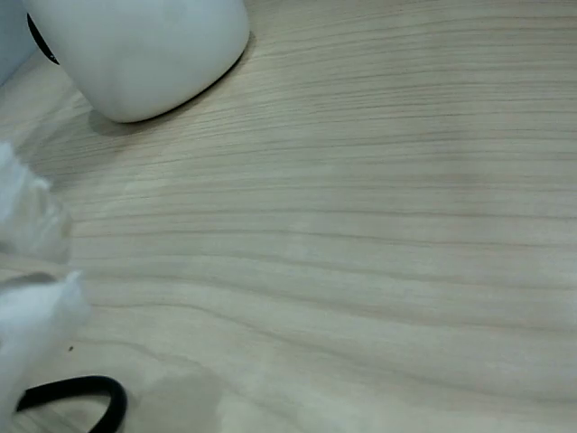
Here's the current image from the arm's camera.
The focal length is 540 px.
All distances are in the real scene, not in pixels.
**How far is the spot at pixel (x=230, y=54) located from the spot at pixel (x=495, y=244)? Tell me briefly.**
85 mm

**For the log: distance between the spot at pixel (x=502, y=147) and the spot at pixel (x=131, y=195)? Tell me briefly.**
Around 75 mm.

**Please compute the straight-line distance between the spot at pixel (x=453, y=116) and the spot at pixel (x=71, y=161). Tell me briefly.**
Estimated: 105 mm.

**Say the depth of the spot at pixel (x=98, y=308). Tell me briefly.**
Around 89 mm.

